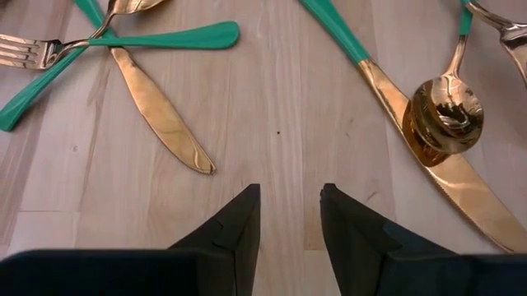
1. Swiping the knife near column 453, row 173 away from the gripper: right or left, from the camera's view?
Right.
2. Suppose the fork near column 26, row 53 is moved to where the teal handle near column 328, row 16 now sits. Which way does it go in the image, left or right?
Right.
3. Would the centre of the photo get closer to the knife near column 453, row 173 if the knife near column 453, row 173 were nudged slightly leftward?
Yes.
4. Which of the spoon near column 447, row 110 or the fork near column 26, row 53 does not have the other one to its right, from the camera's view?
The spoon.
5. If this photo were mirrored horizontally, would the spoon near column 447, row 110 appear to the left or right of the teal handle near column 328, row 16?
Left.
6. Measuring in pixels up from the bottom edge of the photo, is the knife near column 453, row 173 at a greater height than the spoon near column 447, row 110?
No.
